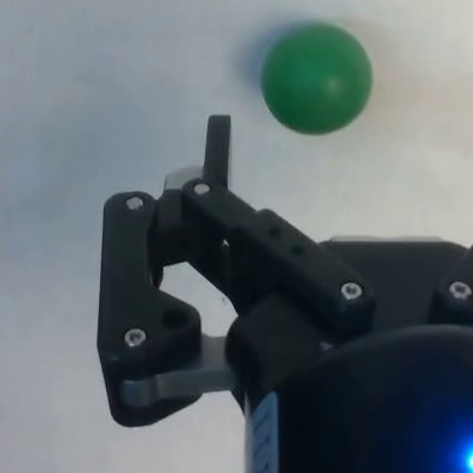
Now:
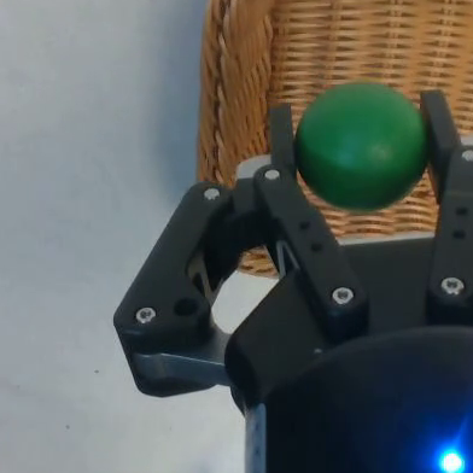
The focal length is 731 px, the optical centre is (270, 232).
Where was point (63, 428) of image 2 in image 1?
out of view
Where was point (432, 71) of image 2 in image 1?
out of view
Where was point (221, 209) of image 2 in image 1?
moved
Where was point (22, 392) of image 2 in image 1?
out of view
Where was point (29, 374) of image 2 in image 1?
out of view
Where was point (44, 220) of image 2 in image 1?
[151, 448]
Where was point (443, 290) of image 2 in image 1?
moved
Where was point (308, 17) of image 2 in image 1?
hidden
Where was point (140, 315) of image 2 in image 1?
moved
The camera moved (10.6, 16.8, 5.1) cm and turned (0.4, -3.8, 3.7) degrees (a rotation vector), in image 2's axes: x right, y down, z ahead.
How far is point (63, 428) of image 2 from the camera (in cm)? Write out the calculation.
Same point in image 1: out of view, so can't triangulate
Depth by eye ≈ 63.8 cm
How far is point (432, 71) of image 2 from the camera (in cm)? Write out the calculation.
Same point in image 1: out of view, so can't triangulate
Depth by eye ≈ 38.3 cm
